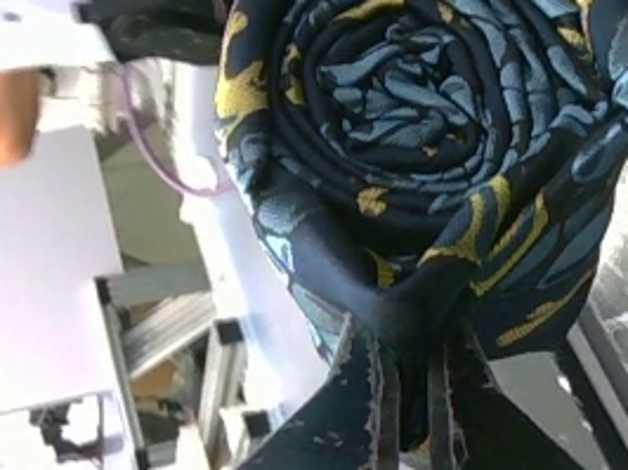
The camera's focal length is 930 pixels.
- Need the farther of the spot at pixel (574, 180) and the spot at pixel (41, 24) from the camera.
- I think the spot at pixel (41, 24).
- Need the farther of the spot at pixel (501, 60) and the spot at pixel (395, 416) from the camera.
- I think the spot at pixel (501, 60).
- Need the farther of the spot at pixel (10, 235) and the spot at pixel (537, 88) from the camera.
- I think the spot at pixel (10, 235).
